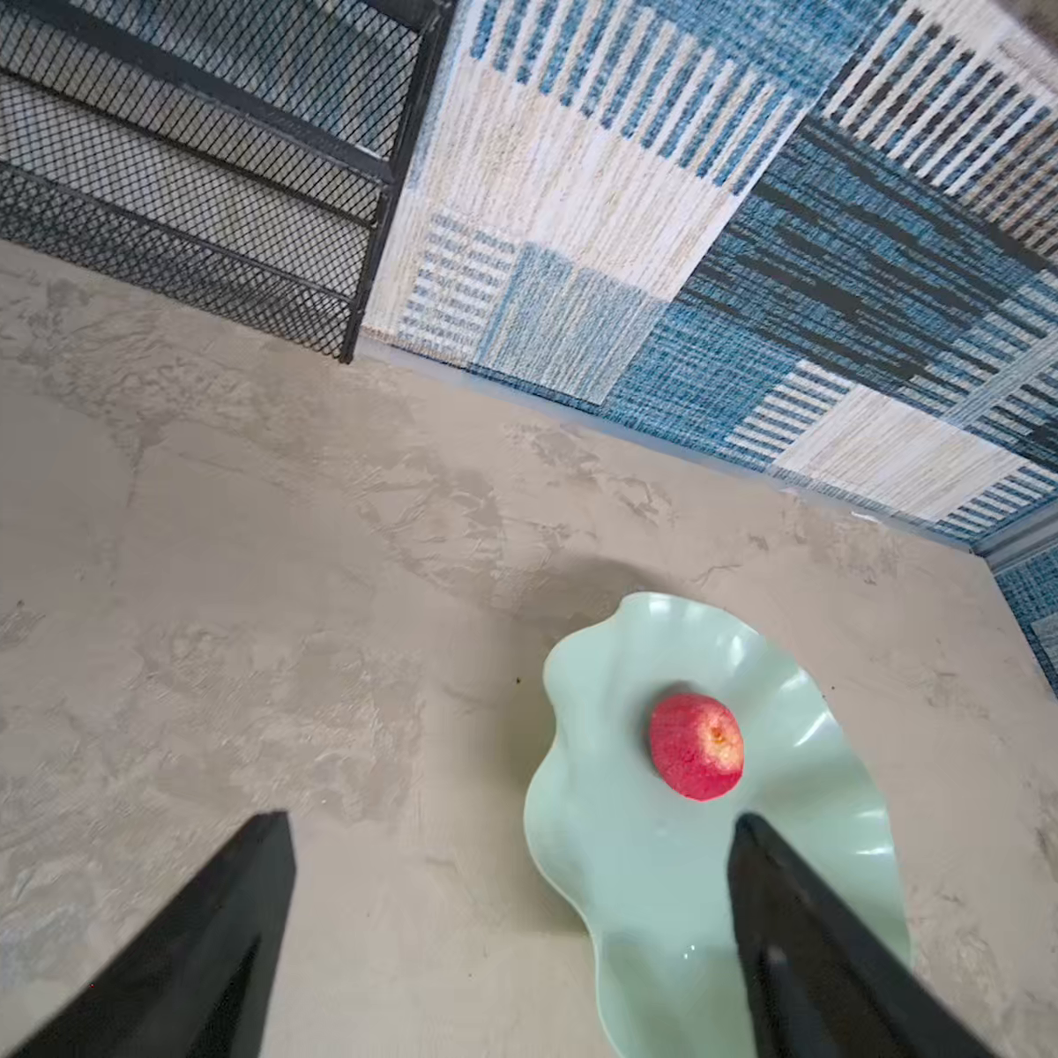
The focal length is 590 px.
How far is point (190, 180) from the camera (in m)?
0.36
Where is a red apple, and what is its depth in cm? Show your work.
Pixel: (694, 729)
Endpoints: (652, 752), (742, 740)
Span in the image = sqrt((742 - 652)^2 + (752 - 740)^2) = 91 px
Actual span: about 5.2 cm
Distance from the camera = focal length * actual span / span in the image = 590 * 5.2 / 91 = 33.7 cm
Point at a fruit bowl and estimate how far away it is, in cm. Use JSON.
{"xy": [629, 846], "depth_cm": 33.4}
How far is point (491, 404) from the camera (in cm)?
48.5
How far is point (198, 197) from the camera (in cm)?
36.9
